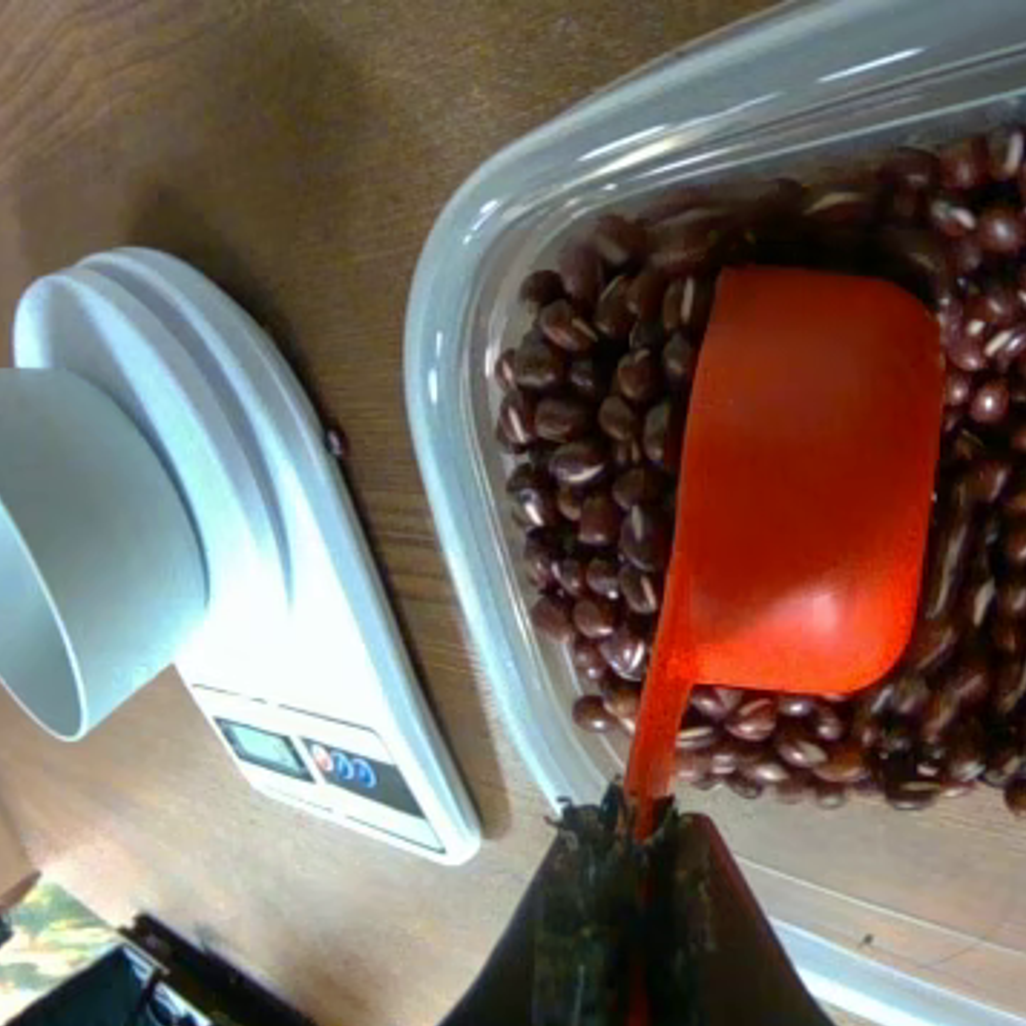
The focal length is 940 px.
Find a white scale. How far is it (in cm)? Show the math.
Location: (297, 673)
Edge pixels: (95, 256), (408, 849)
Span in the image = sqrt((408 - 95)**2 + (849 - 256)**2) = 671 px
Actual span ~ 22.1 cm
Depth = focal length * actual span / span in the image = 940 * 22.1 / 671 = 31.0 cm
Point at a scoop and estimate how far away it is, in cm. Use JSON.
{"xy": [820, 369], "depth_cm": 10.2}
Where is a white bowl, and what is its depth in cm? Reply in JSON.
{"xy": [47, 521], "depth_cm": 24.2}
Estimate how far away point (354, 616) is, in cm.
28.4
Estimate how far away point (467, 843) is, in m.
0.32
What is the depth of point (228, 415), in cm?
26.6
